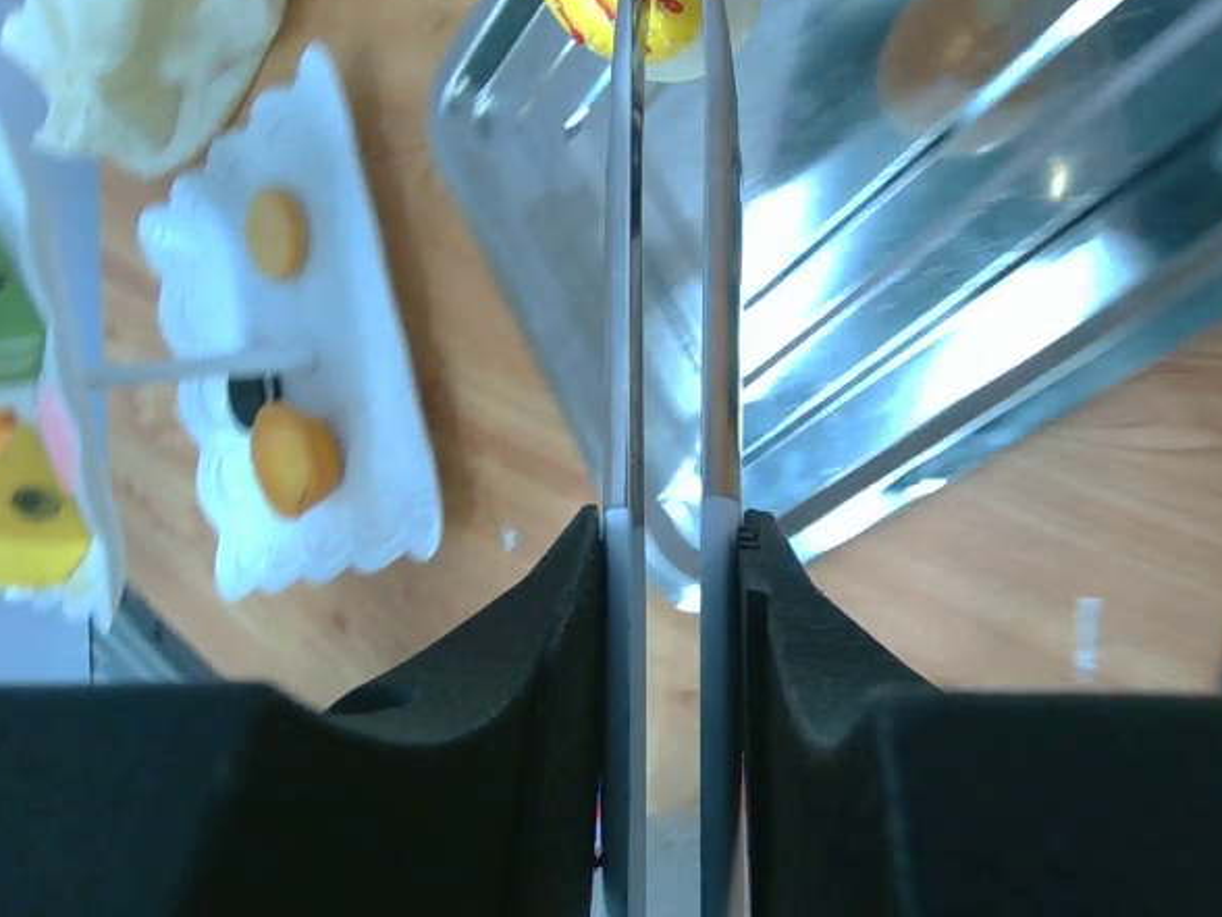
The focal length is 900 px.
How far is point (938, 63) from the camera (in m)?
0.259
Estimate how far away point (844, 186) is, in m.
0.282
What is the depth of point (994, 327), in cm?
25.9
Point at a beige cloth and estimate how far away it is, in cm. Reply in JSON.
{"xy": [142, 28], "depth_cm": 42.6}
